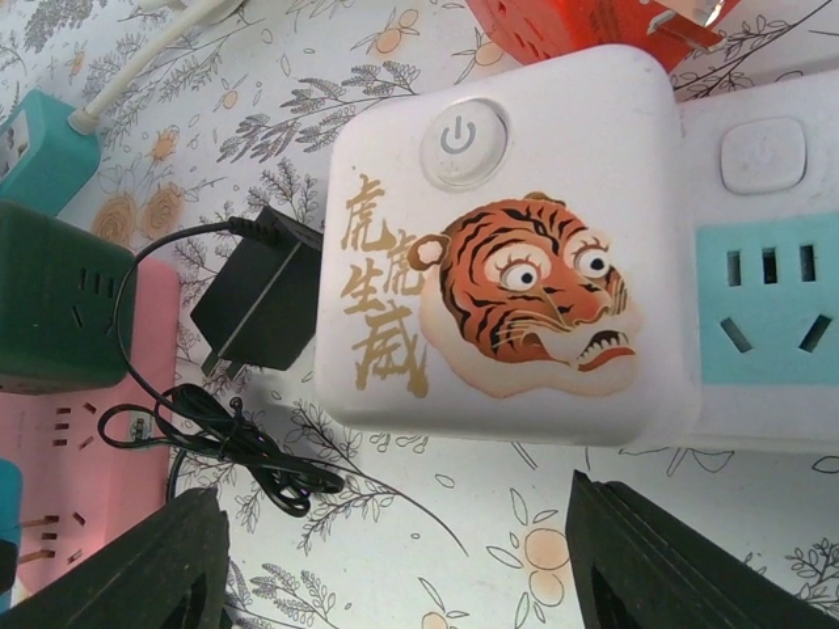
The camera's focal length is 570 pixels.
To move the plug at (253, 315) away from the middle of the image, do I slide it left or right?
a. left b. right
a
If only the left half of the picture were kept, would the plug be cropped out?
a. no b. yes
a
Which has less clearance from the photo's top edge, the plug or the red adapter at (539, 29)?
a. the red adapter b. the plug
a
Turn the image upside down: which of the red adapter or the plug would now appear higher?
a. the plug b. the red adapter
a
